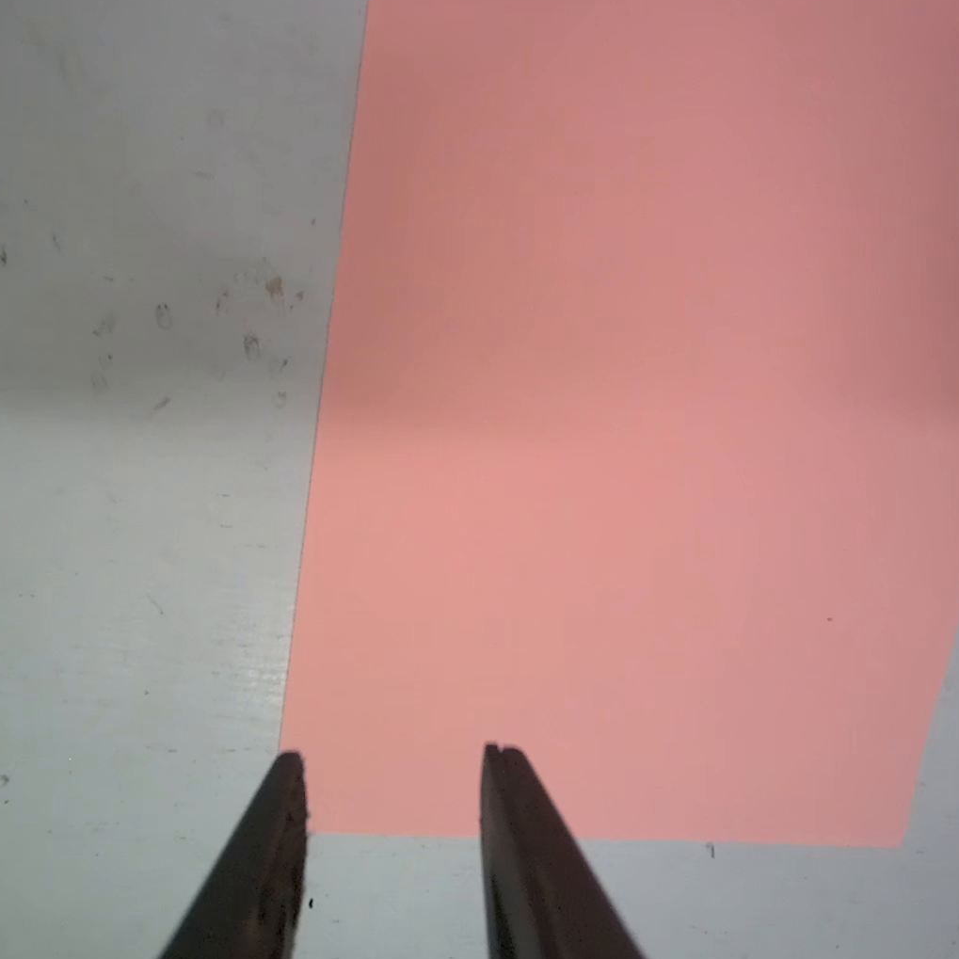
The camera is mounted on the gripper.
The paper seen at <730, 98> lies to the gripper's right.
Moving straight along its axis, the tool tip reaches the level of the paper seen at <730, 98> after 5 inches.
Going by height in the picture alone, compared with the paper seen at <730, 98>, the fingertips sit lower.
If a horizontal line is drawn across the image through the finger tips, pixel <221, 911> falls below it.
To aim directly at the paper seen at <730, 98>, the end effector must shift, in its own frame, up.
